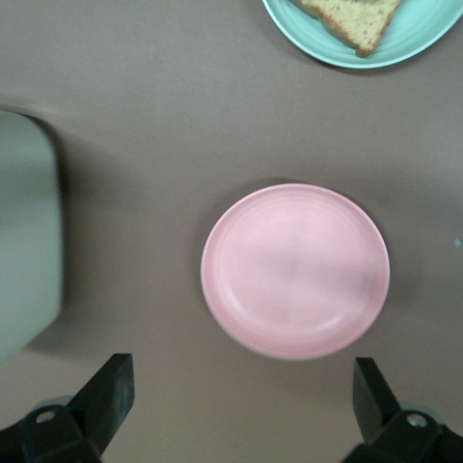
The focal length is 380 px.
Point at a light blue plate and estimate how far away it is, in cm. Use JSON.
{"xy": [422, 21], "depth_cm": 33.2}
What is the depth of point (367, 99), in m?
0.364
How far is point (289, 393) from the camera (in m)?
0.466
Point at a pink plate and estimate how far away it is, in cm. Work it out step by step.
Location: (295, 269)
Edges: (202, 272), (389, 272)
Size in pixels = 389 - 202 = 187 px
Physical size ≈ 20.1 cm
Distance from the camera = focal length · physical size / size in pixels = 380 · 20.1 / 187 = 40.8 cm
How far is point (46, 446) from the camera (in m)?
0.089
